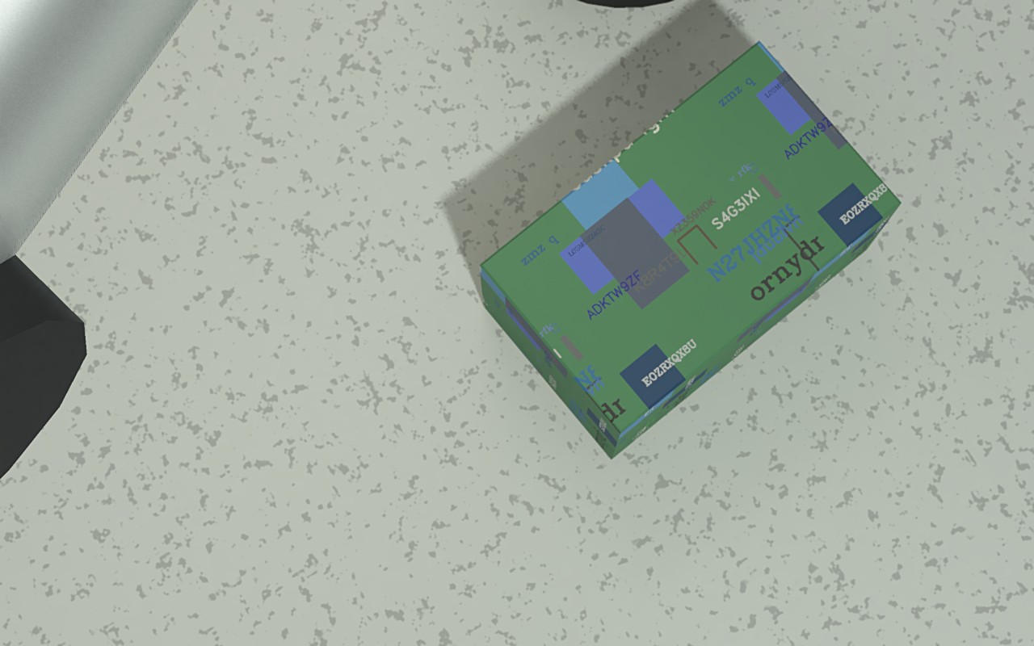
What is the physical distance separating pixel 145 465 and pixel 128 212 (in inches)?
3.57

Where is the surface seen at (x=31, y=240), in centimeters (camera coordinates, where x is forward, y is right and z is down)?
(75.6, -17.2, -2.9)

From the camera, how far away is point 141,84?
30.17 inches

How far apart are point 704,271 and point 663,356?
30 millimetres

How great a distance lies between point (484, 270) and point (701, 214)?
7.2 centimetres

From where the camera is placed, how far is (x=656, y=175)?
685 mm

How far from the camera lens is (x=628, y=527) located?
737 millimetres

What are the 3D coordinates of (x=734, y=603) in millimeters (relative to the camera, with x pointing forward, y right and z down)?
(733, 75, 97)

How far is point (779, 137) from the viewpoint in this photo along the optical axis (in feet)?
2.253

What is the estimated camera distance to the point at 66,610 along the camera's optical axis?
73.3 cm

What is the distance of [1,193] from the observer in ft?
1.265

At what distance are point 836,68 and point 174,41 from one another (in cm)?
23.9

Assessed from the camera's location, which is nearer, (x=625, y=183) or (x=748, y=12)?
(x=625, y=183)

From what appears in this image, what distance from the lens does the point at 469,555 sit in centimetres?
73.6

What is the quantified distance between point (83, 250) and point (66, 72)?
1.266ft

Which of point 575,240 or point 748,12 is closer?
point 575,240

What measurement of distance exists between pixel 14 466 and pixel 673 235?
0.806ft

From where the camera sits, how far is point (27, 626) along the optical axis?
2.402ft

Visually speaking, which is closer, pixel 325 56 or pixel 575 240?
pixel 575 240

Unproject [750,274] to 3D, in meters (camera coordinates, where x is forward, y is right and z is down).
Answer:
(0.679, 0.074, -0.016)

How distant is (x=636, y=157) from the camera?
0.686 metres
